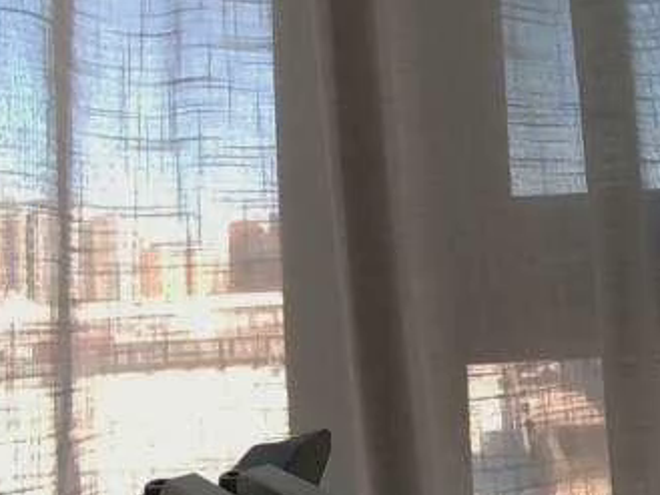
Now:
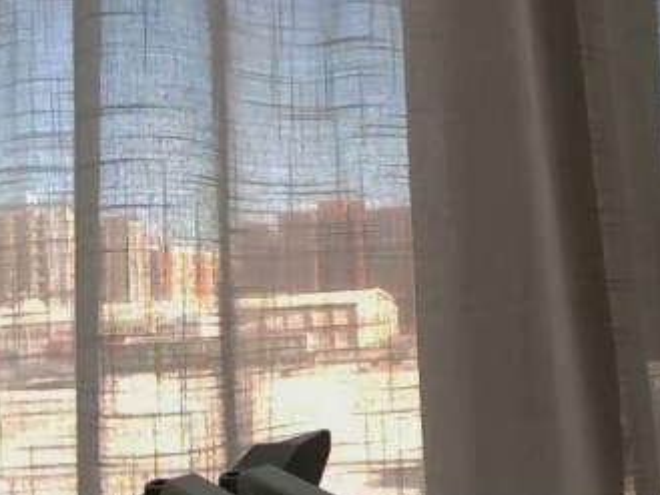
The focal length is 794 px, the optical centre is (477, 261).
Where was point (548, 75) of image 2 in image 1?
[350, 114]
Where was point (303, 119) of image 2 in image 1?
[149, 149]
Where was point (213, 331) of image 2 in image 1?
[49, 338]
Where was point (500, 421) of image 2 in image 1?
[306, 416]
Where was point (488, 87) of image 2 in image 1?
[304, 123]
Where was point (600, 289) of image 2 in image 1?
[391, 301]
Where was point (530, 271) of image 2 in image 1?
[334, 285]
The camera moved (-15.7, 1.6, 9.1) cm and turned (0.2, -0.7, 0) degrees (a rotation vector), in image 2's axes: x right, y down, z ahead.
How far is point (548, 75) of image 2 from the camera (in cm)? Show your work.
Same point in image 1: (350, 114)
Lens distortion: small
Without the rotation = (350, 114) rotated by (-0.2, 0.7, 0) degrees = (360, 117)
Parallax in x = 360 − 548 = -188 px
Pixels from centre = 360 − 477 = -117 px
Depth = (focal length × move right − pixels from centre × move ahead) / parallax = (794 × (-15.7) − (-117) × 9.1) / (-188) = (-12465.8 − (-1064.7)) / (-188) = -11401.1 / (-188) = 60.6 cm
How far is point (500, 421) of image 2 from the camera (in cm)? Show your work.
Same point in image 1: (306, 416)
Lens distortion: small
Without the rotation = (306, 416) rotated by (-0.2, 0.7, 0) degrees = (316, 418)
Parallax in x = 316 − 500 = -184 px
Pixels from centre = 316 − 477 = -161 px
Depth = (focal length × move right − pixels from centre × move ahead) / parallax = (794 × (-15.7) − (-161) × 9.1) / (-184) = (-12465.8 − (-1465.1)) / (-184) = -11000.7 / (-184) = 59.8 cm
